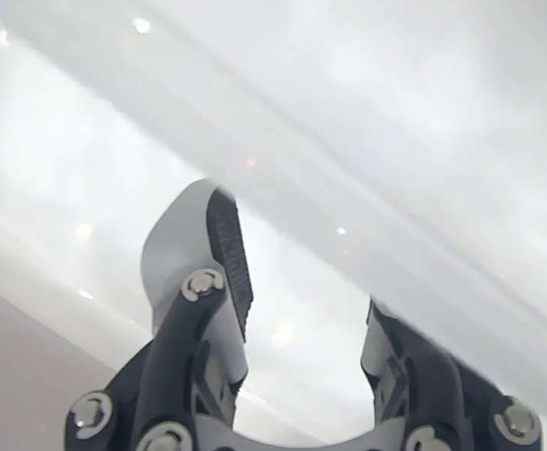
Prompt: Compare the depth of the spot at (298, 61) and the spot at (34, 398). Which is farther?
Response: The spot at (34, 398).

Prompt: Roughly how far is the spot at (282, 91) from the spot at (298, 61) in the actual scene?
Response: 1.2 cm.

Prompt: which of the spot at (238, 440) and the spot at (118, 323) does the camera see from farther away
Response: The spot at (118, 323).

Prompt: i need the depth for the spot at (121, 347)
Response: 21.7 cm.

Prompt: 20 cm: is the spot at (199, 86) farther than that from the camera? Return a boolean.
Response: False

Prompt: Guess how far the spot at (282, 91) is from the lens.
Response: 12.9 cm.

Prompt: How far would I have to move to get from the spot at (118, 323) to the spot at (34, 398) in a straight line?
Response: 5.4 cm.

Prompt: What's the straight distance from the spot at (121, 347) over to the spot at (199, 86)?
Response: 16.2 cm.

